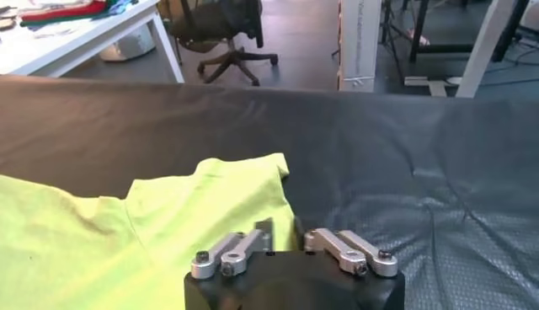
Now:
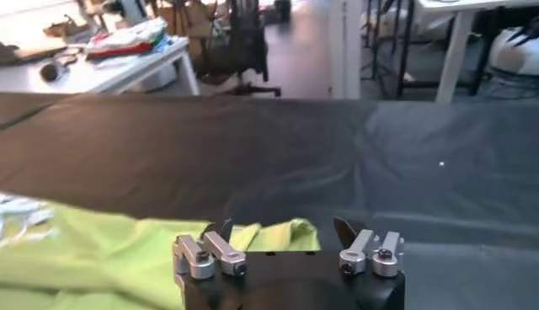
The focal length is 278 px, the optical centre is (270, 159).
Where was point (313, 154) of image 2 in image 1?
[340, 213]
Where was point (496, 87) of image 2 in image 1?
[525, 50]
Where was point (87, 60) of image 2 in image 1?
[22, 25]
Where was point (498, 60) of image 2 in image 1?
[526, 18]
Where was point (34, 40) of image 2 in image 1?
out of view
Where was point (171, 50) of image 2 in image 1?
[134, 11]
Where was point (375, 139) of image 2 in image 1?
[450, 181]
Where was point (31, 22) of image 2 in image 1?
out of view
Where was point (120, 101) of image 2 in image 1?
[47, 91]
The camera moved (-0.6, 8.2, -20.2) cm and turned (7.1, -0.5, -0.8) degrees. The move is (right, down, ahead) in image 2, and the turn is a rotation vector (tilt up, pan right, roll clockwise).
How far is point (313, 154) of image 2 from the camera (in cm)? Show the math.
Same point in image 1: (340, 213)
Lens distortion: small
Corrected for the turn = (340, 213) rotated by (-7.1, 0.5, 0.8) degrees = (344, 251)
Shift in y = 251 − 154 = 97 px
Pixels from centre = 251 − 159 = 92 px
Depth = (focal length × move down − pixels from centre × move ahead) / shift = (278 × 8.2 − 92 × (-20.2)) / 97 = (2279.6 − (-1858.4)) / 97 = 4138 / 97 = 42.7 cm
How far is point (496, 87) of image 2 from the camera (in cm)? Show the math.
Same point in image 1: (525, 50)
Lens distortion: small
Corrected for the turn = (525, 50) rotated by (-7.1, 0.5, 0.8) degrees = (521, 91)
Shift in x = 521 − 496 = 25 px
Pixels from centre = 521 − 270 = 251 px
Depth = (focal length × move right − pixels from centre × move ahead) / shift = (278 × (-0.6) − 251 × (-20.2)) / 25 = (-166.8 − (-5070.2)) / 25 = 4903.4 / 25 = 196.1 cm
